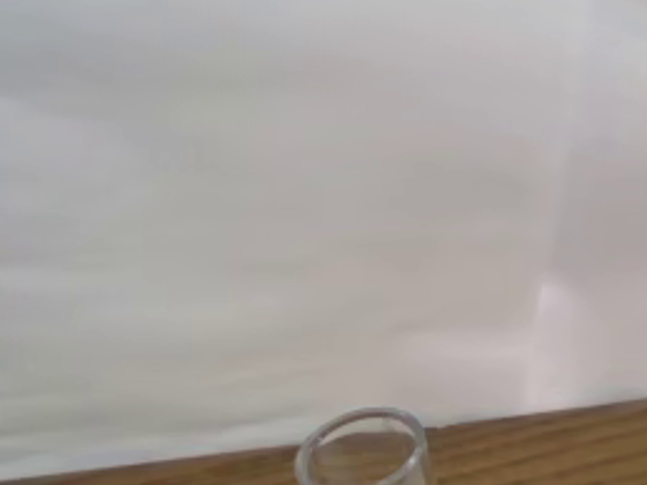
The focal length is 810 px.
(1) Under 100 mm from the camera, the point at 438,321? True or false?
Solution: false
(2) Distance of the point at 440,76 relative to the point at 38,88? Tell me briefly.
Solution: Just about 115 mm.
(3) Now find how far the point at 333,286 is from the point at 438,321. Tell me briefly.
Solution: ~41 mm
